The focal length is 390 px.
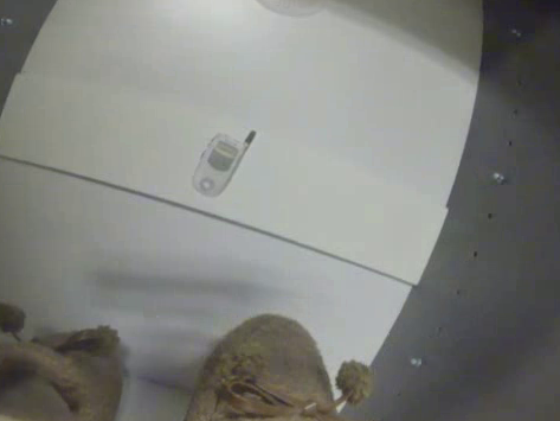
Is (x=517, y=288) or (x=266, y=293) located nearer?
(x=517, y=288)

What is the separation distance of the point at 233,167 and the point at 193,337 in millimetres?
156

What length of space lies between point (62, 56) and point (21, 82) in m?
0.04

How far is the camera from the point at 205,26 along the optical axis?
0.27 metres

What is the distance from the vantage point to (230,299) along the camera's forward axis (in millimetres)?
292

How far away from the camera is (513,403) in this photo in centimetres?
14.2

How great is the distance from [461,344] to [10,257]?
335mm

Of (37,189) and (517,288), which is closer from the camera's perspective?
(517,288)

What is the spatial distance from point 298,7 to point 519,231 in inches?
9.43

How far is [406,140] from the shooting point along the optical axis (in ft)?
0.95

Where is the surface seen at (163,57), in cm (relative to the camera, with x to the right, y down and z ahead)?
(-7.9, -13.7, 26.6)

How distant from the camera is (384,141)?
11.35 inches

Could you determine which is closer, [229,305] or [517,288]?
[517,288]

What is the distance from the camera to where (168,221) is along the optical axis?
279mm

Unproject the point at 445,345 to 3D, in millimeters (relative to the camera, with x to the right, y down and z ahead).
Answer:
(109, 90, 218)

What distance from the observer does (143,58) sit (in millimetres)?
264

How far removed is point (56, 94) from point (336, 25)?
22.4 centimetres

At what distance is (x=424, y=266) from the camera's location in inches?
11.26

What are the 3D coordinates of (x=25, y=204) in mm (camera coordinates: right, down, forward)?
(-194, -14, 256)

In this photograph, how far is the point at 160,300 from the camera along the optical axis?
0.926 ft

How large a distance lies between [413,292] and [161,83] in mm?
259
